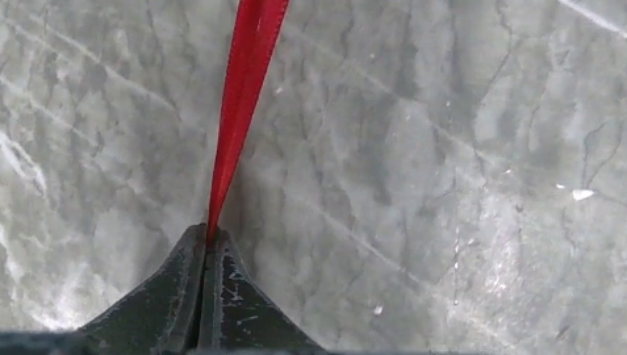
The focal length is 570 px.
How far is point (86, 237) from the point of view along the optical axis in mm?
151

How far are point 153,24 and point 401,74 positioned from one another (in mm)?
64

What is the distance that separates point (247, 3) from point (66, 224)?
0.254ft

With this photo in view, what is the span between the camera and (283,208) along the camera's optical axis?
0.151 metres

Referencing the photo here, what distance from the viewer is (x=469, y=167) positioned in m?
0.150

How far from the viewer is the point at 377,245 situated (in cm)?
15.3

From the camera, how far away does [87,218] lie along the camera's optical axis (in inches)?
5.90

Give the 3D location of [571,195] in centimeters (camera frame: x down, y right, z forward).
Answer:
(0.4, 6.4, 15.2)

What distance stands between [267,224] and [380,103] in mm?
43

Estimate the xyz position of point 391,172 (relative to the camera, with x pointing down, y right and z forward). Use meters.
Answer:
(-0.001, 0.019, 0.150)

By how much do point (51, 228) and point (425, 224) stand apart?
0.101 metres

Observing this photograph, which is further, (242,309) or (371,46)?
(371,46)

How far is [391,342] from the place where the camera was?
0.516 feet

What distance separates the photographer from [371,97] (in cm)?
14.7

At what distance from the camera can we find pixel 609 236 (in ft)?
0.504

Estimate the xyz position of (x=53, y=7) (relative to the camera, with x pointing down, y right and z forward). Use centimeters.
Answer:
(-4.5, -6.8, 14.1)

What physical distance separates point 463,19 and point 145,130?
0.278 feet

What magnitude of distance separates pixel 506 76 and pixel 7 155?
13.2 centimetres

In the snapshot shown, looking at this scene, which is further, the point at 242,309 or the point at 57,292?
the point at 57,292

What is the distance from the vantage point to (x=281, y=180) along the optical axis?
0.149m
